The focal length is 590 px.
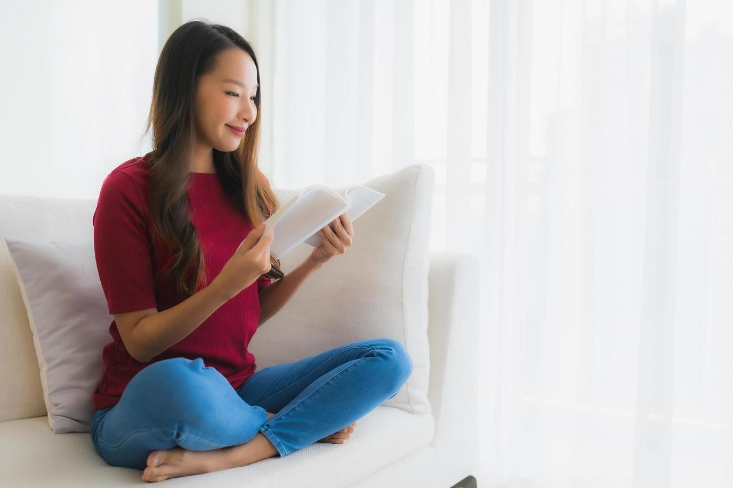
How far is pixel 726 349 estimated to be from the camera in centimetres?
158

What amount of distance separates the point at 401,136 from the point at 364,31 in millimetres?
446

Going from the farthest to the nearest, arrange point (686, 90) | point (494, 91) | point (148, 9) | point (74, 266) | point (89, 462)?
point (148, 9) > point (494, 91) > point (686, 90) > point (74, 266) > point (89, 462)

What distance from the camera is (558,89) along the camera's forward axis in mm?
1832

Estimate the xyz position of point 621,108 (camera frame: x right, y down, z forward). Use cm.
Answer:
(75, -40, 173)

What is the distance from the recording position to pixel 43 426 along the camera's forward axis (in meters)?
1.24

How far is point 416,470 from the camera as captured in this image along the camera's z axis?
1.31 m

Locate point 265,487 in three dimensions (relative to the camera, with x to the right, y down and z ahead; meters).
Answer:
(-0.16, 0.39, 0.96)

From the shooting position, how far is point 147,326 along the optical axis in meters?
1.07

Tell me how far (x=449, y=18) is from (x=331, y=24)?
54cm

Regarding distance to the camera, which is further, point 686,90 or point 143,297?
point 686,90

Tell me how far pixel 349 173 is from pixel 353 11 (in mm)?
640

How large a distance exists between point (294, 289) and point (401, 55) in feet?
3.88

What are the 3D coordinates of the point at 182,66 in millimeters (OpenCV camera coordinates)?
(-393, -379, 1268)

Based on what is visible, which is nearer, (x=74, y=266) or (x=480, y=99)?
(x=74, y=266)

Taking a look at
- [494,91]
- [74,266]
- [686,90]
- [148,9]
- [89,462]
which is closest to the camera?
[89,462]

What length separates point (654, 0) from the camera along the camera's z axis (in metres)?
1.65

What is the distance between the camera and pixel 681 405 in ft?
5.39

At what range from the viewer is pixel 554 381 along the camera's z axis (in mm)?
1837

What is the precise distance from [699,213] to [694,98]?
0.32 metres

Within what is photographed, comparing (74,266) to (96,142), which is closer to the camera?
(74,266)

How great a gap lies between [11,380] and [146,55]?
1.46 meters

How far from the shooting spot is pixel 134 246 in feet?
3.66
